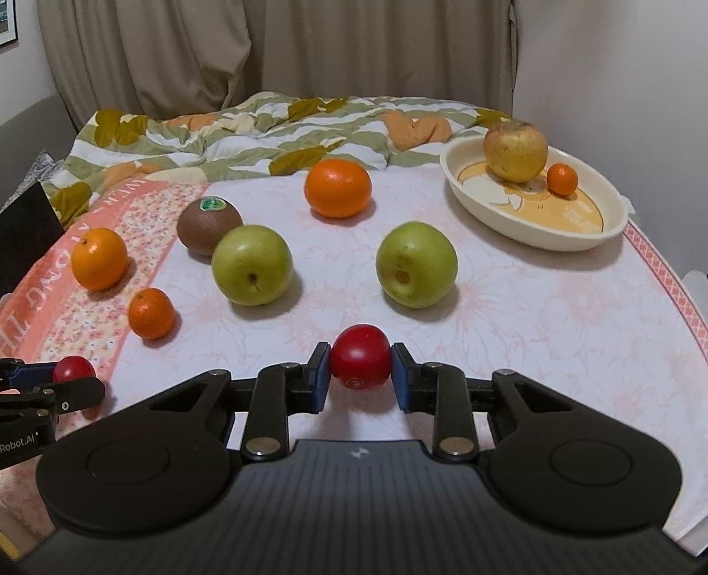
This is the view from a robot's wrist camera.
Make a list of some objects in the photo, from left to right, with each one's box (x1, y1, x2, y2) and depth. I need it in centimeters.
patterned blanket: [43, 92, 504, 226]; 96.1 cm
orange fruit: [71, 228, 129, 291]; 21.4 cm
orange fruit: [127, 288, 176, 340]; 18.6 cm
brown kiwi: [177, 196, 243, 256]; 23.8 cm
green apple: [211, 225, 293, 307]; 19.3 cm
beige curtain: [261, 0, 516, 112]; 116.0 cm
orange fruit: [304, 158, 372, 218]; 26.5 cm
green apple: [376, 221, 458, 309]; 18.6 cm
white oval plate: [440, 135, 628, 252]; 29.6 cm
orange fruit: [546, 163, 578, 197]; 29.1 cm

